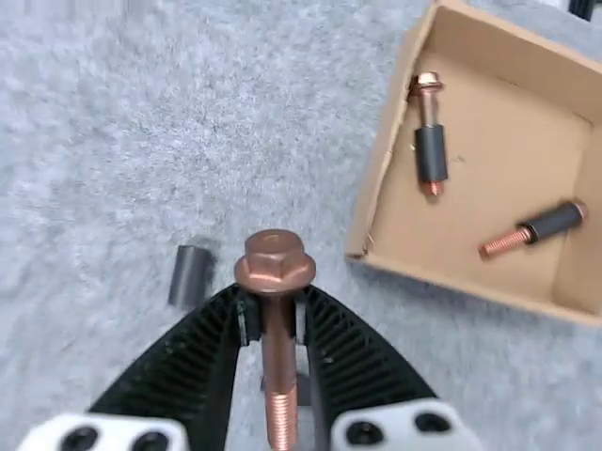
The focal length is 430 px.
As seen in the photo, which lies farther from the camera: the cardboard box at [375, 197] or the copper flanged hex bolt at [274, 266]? cardboard box
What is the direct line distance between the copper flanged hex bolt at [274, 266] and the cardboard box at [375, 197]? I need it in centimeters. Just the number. 11.8
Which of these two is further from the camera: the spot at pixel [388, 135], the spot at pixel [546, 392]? spot at pixel [546, 392]
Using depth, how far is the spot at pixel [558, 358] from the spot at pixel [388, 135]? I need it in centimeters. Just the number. 18.5
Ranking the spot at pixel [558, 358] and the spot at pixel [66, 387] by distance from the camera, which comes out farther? spot at pixel [558, 358]
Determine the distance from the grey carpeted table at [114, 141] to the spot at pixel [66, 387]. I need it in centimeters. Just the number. 13.3
